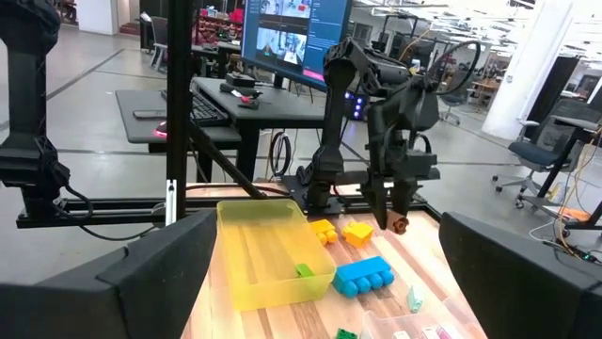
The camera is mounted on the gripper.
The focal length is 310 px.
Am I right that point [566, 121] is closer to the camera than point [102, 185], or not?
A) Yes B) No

B)

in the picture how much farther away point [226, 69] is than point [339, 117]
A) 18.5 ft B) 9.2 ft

B)

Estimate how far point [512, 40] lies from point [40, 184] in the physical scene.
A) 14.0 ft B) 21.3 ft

B)

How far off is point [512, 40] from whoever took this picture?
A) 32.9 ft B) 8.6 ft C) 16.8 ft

C)

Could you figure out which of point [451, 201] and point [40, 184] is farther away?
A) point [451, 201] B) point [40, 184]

A)

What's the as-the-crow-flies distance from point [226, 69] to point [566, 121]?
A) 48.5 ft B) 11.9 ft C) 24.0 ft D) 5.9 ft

B)

